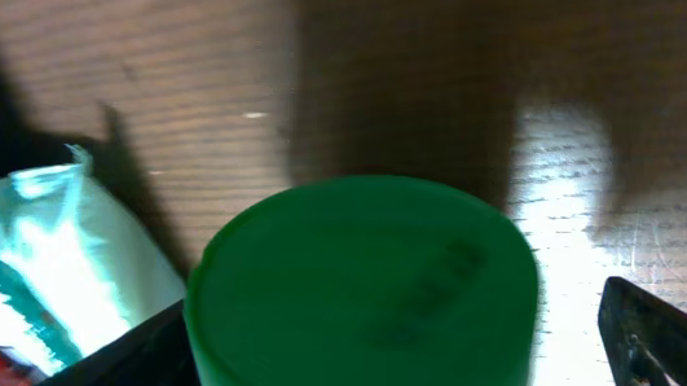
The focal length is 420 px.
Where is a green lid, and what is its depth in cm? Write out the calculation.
Pixel: (366, 280)
Edge pixels: (189, 289), (538, 289)
Span in the image = 538 - 189 = 349 px
True span ≈ 6.1 cm
Depth = focal length * true span / span in the image = 420 * 6.1 / 349 = 7.3 cm
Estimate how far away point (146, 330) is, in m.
0.07
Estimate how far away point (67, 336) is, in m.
0.14
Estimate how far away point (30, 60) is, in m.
0.12
